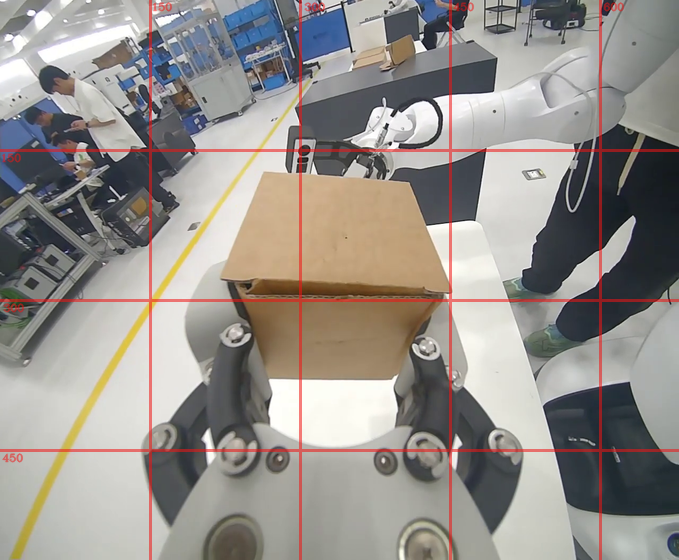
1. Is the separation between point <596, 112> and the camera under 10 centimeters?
no
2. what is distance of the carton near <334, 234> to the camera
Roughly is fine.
approx. 11 centimeters
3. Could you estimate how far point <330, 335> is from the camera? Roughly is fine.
approx. 11 centimeters
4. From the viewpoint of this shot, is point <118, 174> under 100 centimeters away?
no
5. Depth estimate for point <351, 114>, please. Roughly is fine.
approx. 98 centimeters
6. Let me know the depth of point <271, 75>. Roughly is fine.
approx. 590 centimeters
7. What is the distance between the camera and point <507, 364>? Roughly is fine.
approx. 42 centimeters
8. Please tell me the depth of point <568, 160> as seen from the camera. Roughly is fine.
approx. 167 centimeters
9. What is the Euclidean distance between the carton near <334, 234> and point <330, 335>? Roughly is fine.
approx. 4 centimeters
